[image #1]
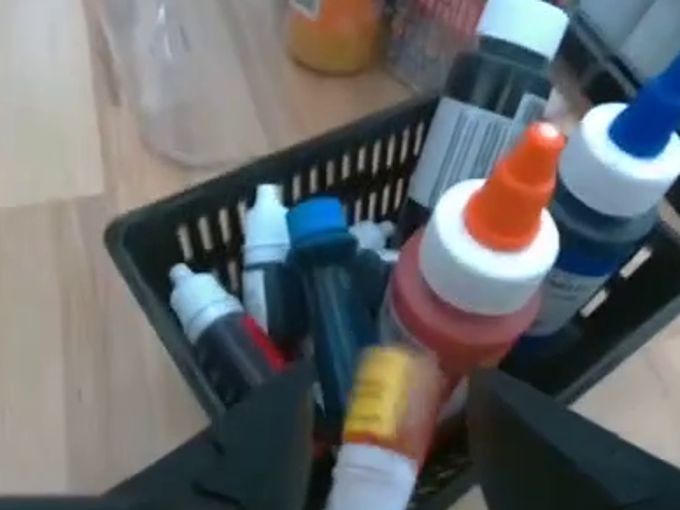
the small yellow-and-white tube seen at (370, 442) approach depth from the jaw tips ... 0.8 cm
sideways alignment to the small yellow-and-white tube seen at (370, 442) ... Left: 0.6 cm
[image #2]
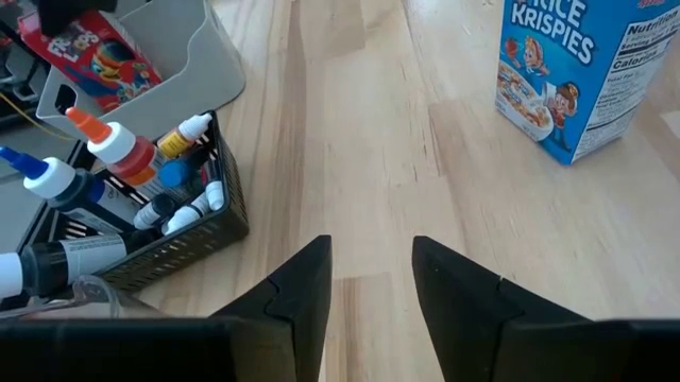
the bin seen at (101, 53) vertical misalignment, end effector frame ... Up: 7.3 cm
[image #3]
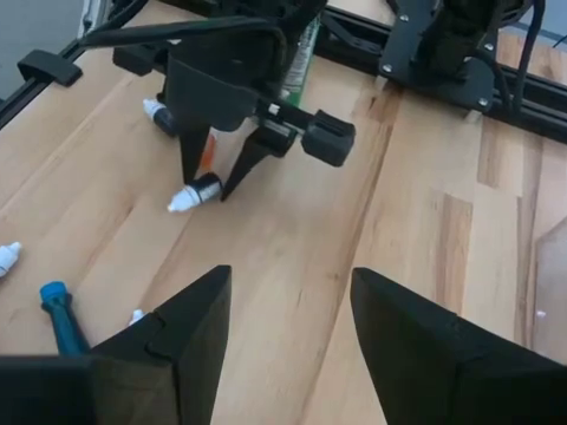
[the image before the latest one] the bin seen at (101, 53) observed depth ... 36.3 cm
